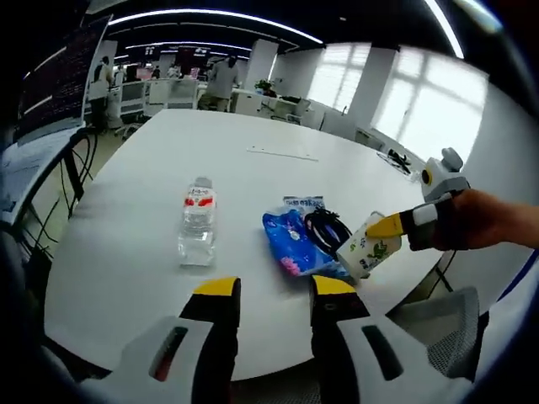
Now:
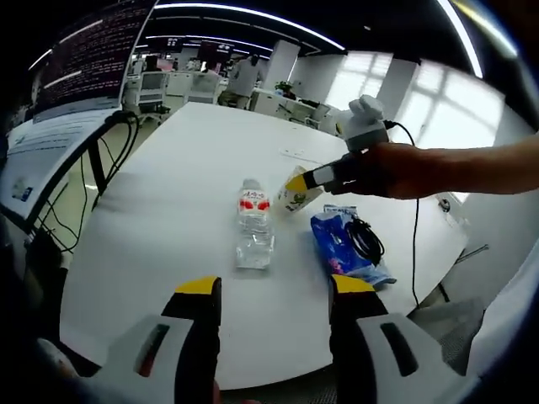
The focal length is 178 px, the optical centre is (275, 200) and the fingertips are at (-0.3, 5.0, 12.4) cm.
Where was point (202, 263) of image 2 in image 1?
[154, 261]
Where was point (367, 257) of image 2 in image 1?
[329, 253]
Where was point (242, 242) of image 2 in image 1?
[185, 239]
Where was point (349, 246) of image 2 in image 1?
[308, 241]
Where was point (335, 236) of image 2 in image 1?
[292, 232]
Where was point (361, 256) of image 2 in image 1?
[324, 251]
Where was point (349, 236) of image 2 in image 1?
[308, 230]
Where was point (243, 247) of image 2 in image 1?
[185, 245]
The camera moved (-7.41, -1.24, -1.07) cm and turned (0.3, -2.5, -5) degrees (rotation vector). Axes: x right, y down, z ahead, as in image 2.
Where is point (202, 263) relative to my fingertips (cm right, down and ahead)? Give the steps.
Same point in image 1: (154, 261)
Lens distortion: too large to triangulate
Estimated depth ≈ 21.9 cm
Right of the camera ≈ -10.0 cm
Down from the camera ≈ 8.6 cm
Offset = (right, down, depth) − fingertips = (-10.0, 8.6, 21.9) − (-0.3, 5.0, 12.4) = (-9.7, 3.6, 9.5) cm
If I closed now, would that point be between the fingertips? no
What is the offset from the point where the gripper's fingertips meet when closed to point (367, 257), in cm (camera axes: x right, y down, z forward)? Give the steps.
Same point in image 1: (329, 253)
Lens distortion: too large to triangulate
Estimated depth ≈ 29.6 cm
Right of the camera ≈ 17.8 cm
Down from the camera ≈ 11.1 cm
Offset = (right, down, depth) − fingertips = (17.8, 11.1, 29.6) − (-0.3, 5.0, 12.4) = (18.1, 6.1, 17.2) cm
If I closed now, would that point be between the fingertips? no
